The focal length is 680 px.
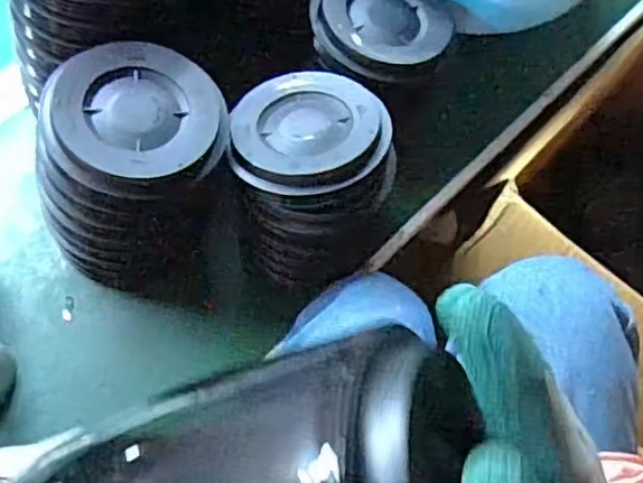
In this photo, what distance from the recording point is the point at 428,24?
0.565 m

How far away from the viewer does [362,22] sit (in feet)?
1.812

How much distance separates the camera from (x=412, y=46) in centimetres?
55.6

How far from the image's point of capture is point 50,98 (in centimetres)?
43.5

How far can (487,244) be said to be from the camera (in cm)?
61.2

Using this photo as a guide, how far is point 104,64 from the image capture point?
0.460 meters

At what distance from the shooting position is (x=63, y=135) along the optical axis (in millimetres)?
427

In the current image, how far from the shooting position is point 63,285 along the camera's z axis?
0.561m

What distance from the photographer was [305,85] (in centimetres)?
51.8
